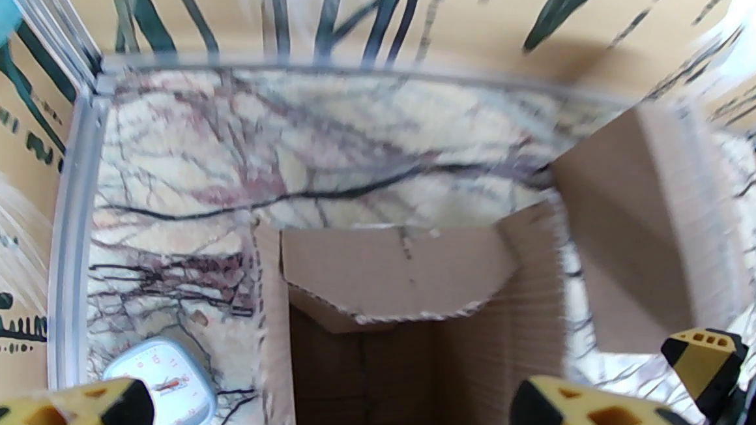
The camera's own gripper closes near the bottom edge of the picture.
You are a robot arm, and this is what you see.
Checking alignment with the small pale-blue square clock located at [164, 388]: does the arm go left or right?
left
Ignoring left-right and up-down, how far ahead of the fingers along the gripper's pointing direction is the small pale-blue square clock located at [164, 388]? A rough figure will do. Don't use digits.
sixteen centimetres
